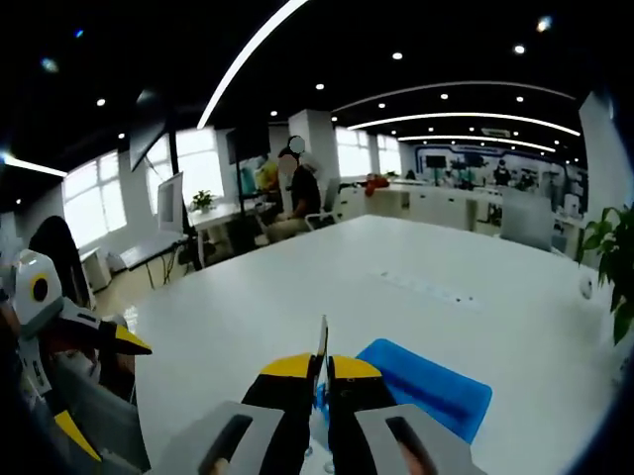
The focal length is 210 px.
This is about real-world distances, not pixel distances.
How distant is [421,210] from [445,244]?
6.761 ft

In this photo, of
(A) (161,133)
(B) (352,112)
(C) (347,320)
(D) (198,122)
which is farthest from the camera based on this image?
(B) (352,112)

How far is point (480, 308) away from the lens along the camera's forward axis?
0.322 m

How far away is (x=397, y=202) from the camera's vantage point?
318.3cm

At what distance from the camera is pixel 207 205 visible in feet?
9.115

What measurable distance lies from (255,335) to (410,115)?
5165mm

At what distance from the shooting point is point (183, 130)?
316.4 cm

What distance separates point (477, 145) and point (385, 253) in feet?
19.835

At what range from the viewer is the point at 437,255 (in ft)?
1.883

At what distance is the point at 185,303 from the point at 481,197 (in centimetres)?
286.3

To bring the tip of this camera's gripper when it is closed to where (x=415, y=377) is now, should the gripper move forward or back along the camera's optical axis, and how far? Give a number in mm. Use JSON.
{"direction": "forward", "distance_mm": 81}

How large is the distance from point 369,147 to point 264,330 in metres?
6.143

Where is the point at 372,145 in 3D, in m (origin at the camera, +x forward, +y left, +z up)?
(5.275, -1.508, 3.055)

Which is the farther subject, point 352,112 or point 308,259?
point 352,112

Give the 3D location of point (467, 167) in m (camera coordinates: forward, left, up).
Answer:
(3.965, -3.676, 2.139)

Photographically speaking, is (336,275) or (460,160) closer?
(336,275)

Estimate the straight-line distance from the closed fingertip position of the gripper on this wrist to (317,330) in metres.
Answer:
0.235

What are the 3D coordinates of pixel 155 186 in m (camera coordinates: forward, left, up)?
(3.086, 3.314, 1.341)

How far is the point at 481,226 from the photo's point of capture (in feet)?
10.569

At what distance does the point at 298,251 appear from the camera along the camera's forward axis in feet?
2.376

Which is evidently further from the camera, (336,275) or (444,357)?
(336,275)

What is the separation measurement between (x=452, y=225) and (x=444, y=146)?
159.34 inches

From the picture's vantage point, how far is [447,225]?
7.270ft

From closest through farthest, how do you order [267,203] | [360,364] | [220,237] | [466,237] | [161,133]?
[360,364], [161,133], [466,237], [267,203], [220,237]

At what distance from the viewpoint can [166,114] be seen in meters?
0.395

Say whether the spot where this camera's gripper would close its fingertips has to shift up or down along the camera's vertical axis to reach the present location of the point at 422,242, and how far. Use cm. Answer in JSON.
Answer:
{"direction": "up", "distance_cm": 9.8}

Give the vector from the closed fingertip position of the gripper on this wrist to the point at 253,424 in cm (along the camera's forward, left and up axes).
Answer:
(-8.2, 2.3, 1.2)
